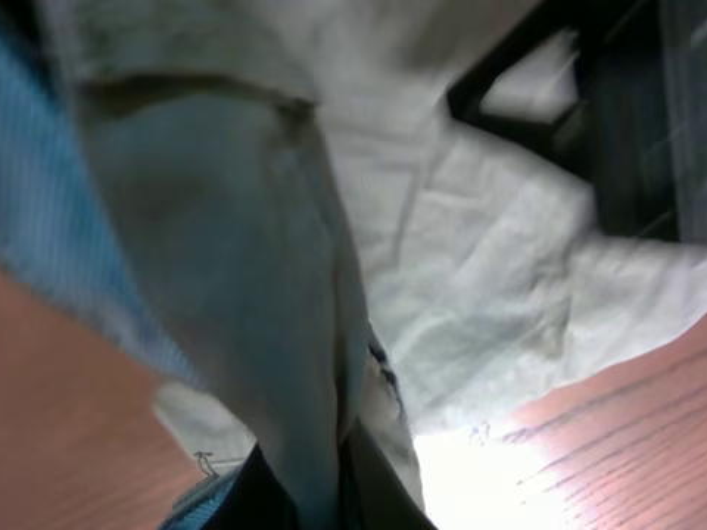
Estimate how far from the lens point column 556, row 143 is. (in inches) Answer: 5.9 inches
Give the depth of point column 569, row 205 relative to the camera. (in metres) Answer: 0.248 metres
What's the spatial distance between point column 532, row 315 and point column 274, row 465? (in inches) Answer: 8.4 inches
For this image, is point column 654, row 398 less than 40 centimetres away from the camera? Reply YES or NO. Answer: YES
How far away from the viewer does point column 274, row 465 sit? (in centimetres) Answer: 6.8 centimetres
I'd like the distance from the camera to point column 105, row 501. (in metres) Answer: 0.264 metres
